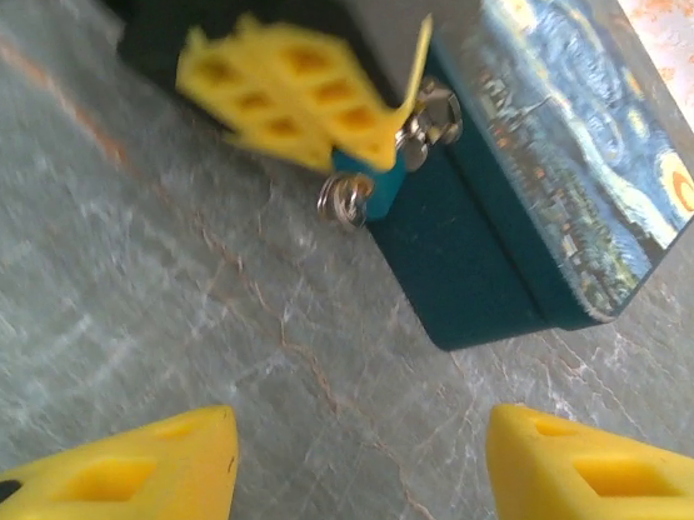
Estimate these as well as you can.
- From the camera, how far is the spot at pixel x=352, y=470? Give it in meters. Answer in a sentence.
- The spot at pixel x=352, y=470 sits 0.172 m from the camera.
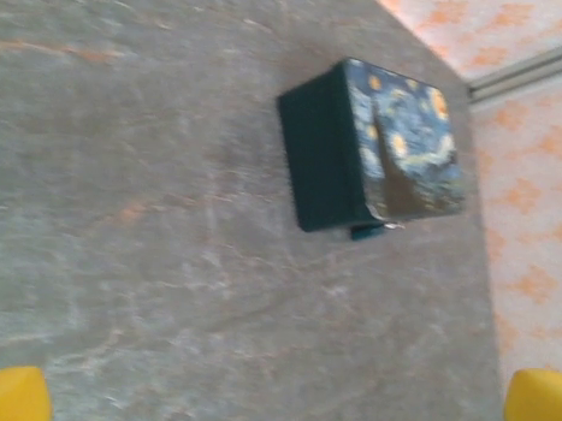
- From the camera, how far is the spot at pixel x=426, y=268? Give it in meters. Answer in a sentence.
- The spot at pixel x=426, y=268 sits 0.545 m from the camera.
